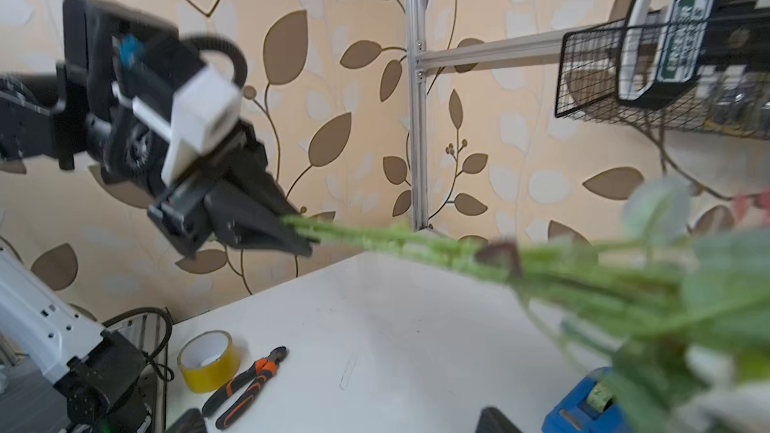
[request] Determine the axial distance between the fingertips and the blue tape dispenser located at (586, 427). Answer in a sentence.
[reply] Depth-wise, along the approach, the blue tape dispenser located at (586, 427) lies in front of the fingers by 179 millimeters.
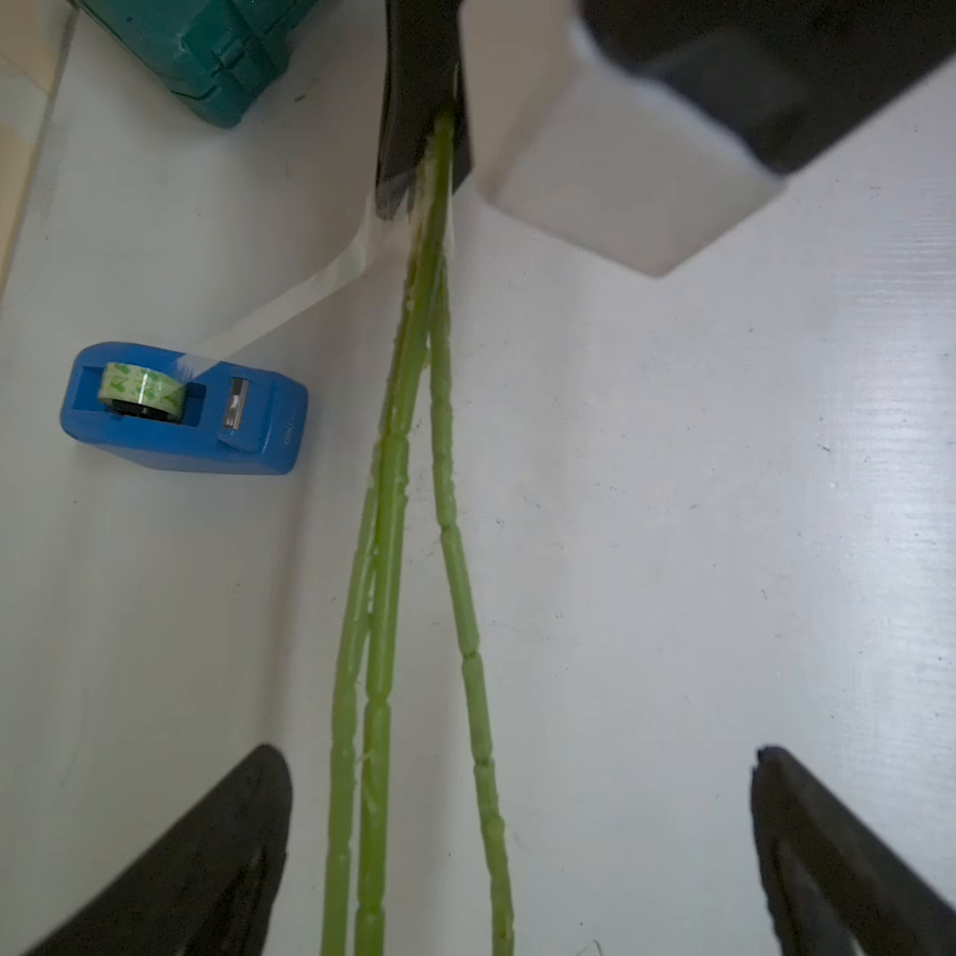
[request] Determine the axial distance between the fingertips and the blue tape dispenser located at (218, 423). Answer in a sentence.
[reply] Depth-wise, along the approach, the blue tape dispenser located at (218, 423) lies in front of the fingers by 202 millimeters.
